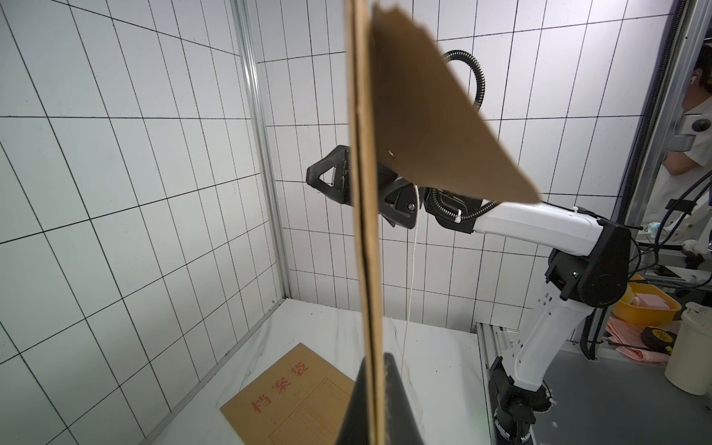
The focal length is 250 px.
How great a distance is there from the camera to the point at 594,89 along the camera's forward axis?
535 mm

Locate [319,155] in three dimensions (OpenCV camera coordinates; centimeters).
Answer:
(-15.1, -20.0, 77.8)

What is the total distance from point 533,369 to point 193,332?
0.778 metres

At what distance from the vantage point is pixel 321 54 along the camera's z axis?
2.222 ft

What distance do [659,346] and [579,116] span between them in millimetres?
600

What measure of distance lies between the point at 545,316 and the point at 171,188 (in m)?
0.798

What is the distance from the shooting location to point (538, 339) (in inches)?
17.31

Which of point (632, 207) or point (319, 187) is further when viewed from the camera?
point (632, 207)

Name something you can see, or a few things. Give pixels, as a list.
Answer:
- file bag (366, 231)

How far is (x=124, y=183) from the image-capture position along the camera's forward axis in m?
0.484

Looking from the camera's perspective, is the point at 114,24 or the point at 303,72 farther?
the point at 303,72

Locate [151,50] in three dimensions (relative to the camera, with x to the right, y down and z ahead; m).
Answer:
(-0.446, -0.333, 0.512)

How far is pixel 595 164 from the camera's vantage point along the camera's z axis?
578 mm

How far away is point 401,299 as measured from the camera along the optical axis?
87.9 centimetres

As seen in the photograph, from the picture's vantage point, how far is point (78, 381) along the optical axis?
1.450ft

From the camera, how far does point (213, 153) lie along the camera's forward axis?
2.172 feet

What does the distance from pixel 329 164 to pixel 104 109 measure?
480mm

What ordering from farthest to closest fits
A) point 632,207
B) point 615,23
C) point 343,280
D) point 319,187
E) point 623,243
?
point 343,280
point 632,207
point 615,23
point 623,243
point 319,187
